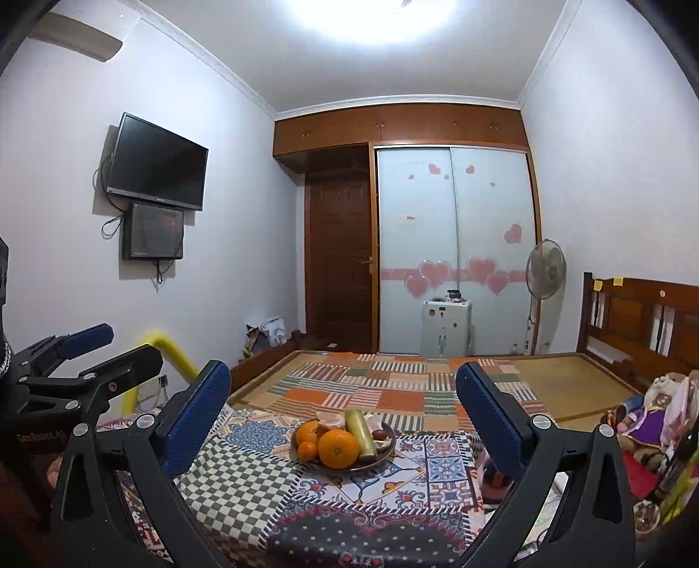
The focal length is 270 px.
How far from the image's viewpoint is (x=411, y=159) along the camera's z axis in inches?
86.86

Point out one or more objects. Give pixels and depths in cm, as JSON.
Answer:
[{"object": "small tangerine", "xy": [307, 450], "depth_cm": 37.9}]

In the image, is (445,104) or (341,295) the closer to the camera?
(445,104)

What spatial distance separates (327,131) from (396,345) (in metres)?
2.149

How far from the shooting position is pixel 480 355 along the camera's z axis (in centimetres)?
210.4

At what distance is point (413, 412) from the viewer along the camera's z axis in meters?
0.892

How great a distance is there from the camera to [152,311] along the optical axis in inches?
48.70

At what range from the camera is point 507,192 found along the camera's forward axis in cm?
197.3

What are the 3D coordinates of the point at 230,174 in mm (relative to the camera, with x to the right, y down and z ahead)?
(-881, -909, 1875)

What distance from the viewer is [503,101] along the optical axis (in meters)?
1.803

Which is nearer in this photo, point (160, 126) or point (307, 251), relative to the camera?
point (160, 126)

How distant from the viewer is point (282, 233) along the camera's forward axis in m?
2.823

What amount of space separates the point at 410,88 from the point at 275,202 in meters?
1.775

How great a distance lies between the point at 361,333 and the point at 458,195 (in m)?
1.786

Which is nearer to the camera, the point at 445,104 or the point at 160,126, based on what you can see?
the point at 160,126

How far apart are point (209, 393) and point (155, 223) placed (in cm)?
147.2

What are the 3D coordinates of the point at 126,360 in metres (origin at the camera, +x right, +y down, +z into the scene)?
(-0.107, 0.035, 0.100)

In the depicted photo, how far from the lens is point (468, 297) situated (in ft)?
7.062
